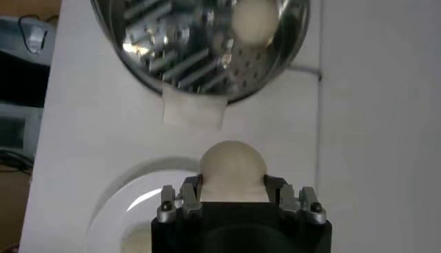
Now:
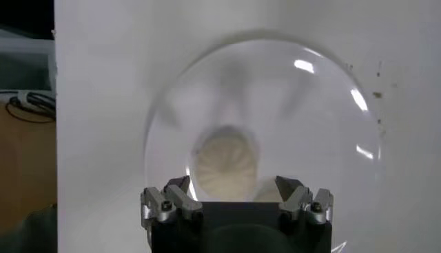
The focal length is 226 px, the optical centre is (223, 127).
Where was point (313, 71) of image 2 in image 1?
hidden
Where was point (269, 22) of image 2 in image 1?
[177, 167]
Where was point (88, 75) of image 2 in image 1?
[55, 189]
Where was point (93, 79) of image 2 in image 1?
[57, 192]
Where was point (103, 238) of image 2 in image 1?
out of view
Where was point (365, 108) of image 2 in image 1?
hidden
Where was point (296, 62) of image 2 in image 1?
hidden
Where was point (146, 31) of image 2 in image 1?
[98, 166]
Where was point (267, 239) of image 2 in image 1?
on the gripper
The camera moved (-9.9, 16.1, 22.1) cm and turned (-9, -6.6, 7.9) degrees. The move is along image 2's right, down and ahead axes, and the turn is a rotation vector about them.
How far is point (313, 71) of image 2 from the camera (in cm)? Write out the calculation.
In image 1: hidden, so can't triangulate
Estimated depth ≈ 30.2 cm
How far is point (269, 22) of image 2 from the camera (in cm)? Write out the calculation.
In image 1: (177, 167)
Lens distortion: small
Without the rotation = (177, 167) rotated by (9, 6.6, -7.9) degrees = (207, 135)
Disparity in y = 135 − 22 = 113 px
Pixels from centre = 135 − 127 = 8 px
Depth = (focal length × move down − pixels from centre × move ahead) / disparity = (226 × 16.1 − 8 × 22.1) / 113 = (3638.6 − 176.8) / 113 = 3461.8 / 113 = 30.6 cm
